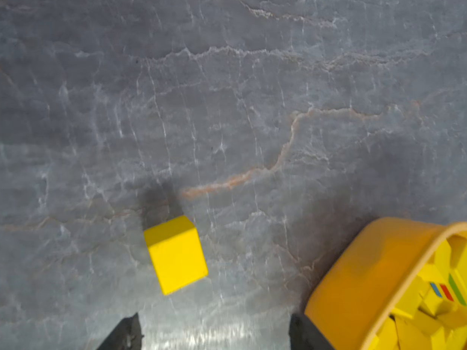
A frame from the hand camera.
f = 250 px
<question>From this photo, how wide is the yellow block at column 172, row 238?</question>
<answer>2.9 cm</answer>
